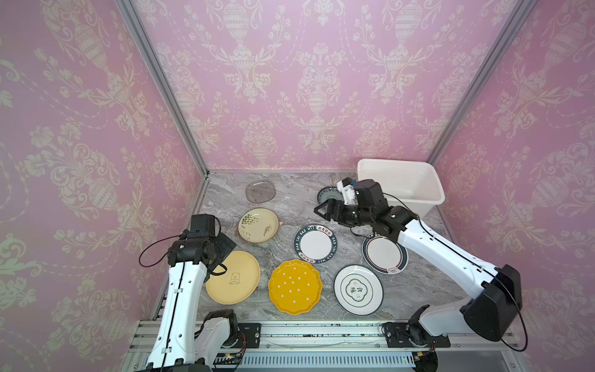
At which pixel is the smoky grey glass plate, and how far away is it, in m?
(258, 191), 1.151 m
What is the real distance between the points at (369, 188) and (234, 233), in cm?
65.6
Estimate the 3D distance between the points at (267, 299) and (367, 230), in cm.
50.1
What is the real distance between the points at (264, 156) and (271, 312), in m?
0.733
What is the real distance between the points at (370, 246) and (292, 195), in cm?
42.8
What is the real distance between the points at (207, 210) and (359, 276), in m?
0.733
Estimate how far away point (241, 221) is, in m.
1.011
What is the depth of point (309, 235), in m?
0.990
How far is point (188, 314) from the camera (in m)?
0.423
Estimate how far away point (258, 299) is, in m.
0.831
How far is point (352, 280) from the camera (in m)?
0.867
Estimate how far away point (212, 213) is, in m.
1.072
